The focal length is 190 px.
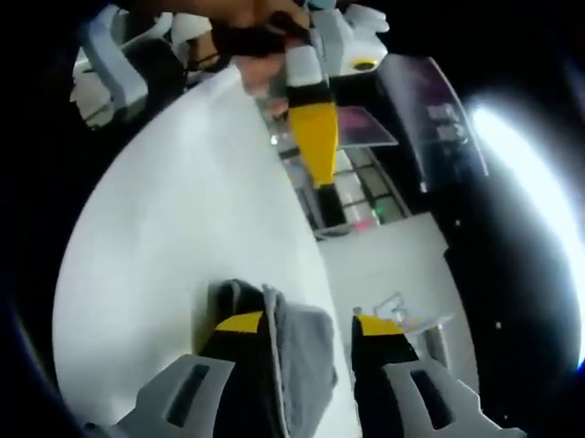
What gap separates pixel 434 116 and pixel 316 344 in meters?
0.796

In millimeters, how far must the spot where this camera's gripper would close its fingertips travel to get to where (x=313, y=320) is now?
176

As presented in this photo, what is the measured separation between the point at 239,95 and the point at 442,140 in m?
0.662

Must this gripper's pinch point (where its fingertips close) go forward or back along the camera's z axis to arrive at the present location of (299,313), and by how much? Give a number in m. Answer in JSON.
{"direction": "forward", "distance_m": 0.105}

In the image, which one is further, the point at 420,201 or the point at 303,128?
the point at 420,201

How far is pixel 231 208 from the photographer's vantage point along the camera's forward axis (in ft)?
0.625

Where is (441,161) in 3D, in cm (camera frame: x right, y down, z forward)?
(47.2, -22.7, 52.6)

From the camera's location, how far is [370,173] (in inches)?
174.46

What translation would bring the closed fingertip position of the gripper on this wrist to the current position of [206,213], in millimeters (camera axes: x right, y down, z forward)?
(-91, -67, 14)

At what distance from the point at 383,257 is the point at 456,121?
2510 millimetres

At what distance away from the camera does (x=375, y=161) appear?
14.660 feet

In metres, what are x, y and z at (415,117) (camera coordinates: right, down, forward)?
(0.396, -0.396, 0.532)

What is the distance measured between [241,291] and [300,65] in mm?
160

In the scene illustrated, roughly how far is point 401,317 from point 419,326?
1.050 ft

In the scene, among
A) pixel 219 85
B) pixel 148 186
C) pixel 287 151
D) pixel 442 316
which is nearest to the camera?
pixel 148 186

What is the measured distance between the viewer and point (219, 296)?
0.421 ft

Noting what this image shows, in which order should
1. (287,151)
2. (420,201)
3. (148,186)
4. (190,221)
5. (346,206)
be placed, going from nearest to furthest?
(148,186), (190,221), (287,151), (420,201), (346,206)

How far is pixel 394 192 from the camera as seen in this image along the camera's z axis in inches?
151.86

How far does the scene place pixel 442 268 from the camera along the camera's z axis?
244.9 centimetres

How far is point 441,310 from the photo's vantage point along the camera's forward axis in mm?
2165

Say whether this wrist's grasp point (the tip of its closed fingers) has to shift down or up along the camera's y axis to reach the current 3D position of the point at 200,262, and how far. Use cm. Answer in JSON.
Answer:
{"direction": "up", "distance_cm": 3.1}

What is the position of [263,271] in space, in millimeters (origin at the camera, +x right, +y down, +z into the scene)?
(-50, 54, 228)

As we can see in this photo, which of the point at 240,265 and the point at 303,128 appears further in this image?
the point at 240,265

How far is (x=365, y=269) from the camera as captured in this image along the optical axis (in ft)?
9.063

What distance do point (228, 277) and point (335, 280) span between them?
9.189 ft

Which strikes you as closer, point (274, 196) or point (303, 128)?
point (303, 128)

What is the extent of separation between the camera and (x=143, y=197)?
0.259ft
